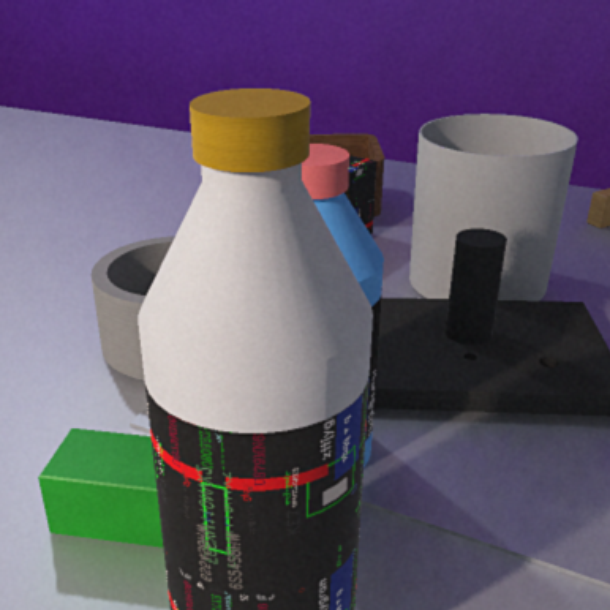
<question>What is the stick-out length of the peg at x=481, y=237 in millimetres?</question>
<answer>58</answer>
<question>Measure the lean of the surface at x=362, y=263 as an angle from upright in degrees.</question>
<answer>33</answer>
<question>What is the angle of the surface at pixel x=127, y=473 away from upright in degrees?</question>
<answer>90</answer>
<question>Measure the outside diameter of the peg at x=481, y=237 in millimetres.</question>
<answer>26</answer>
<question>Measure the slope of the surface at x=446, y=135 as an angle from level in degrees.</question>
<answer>89</answer>
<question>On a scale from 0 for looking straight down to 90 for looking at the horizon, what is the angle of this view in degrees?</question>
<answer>63</answer>
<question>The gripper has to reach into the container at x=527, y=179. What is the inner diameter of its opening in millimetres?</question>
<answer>91</answer>
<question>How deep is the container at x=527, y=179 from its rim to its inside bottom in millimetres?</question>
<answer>93</answer>
